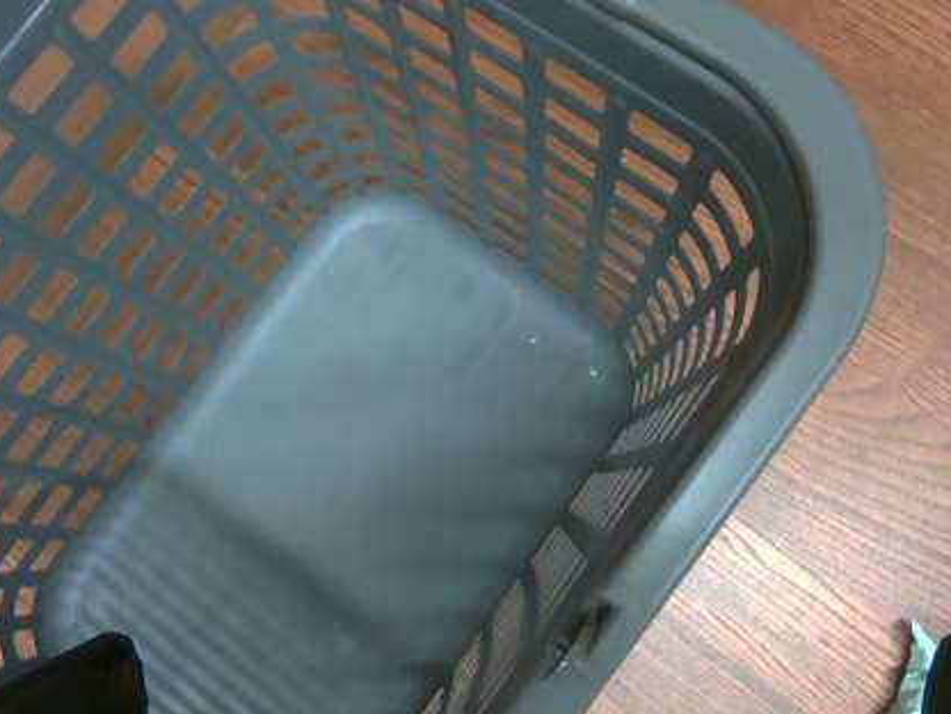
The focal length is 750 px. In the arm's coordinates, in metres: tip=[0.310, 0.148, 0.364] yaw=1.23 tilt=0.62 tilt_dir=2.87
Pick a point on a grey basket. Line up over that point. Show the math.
Grey basket: pixel (540, 197)
Where the gripper would land: (544, 565)
Error right in the image ≈ -0.002 m
Error up in the image ≈ 0.179 m
Image right, in the arm's axes = (cos(yaw), sin(yaw)) = (cos(1.23), sin(1.23)) = (0.334, 0.942)
Image up, in the arm's axes = (-sin(yaw), cos(yaw)) = (-0.942, 0.334)
Move = error right × image right + error up × image up = -0.002 × (0.334, 0.942) + 0.179 × (-0.942, 0.334) = (-0.169, 0.058) m
Goal = tip + move = (0.310, 0.148) + (-0.169, 0.058) = (0.141, 0.206) m
Length of the move = √((-0.169)² + 0.058²) = 0.179 m
Lined up to begin with (within 0.02 m)? 0.179 ≥ 0.02, so no
